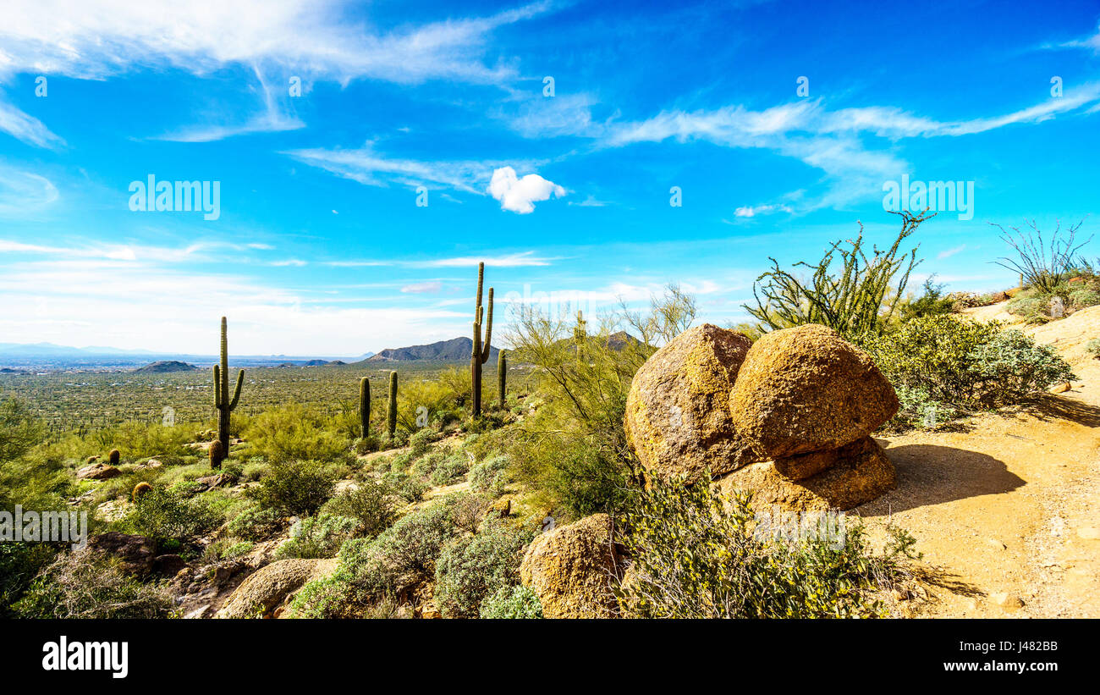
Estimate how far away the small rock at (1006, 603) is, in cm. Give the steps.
Endpoints: (988, 600), (1024, 603)
True size ≈ 26.1 cm
Size in pixels = √((1024 − 988)² + (603 − 600)²) = 36 px
Focal length ≈ 410 px
Depth = focal length × true size ÷ size in pixels = 410 × 26.1 ÷ 36 = 297.2 cm
